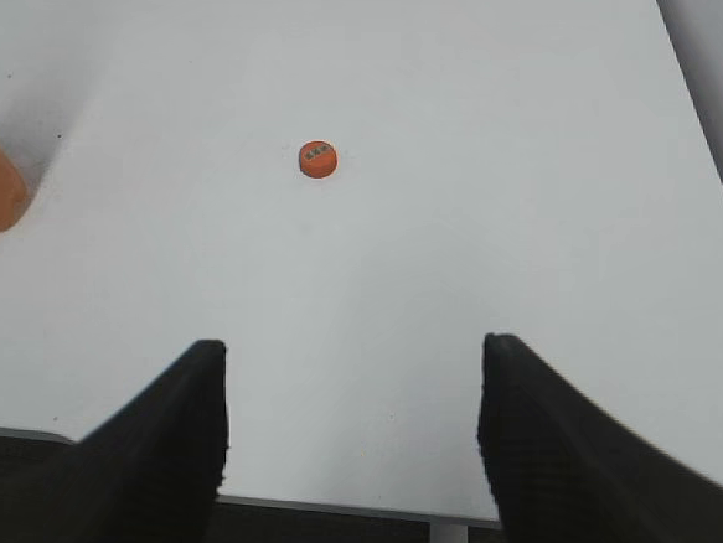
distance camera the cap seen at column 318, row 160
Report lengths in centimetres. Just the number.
45.7
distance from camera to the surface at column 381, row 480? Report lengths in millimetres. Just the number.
342
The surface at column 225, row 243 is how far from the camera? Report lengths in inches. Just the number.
16.9
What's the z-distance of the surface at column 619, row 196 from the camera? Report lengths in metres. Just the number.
0.467
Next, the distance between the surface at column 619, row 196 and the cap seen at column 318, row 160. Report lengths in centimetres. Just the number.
23.2
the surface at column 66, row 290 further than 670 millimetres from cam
nope
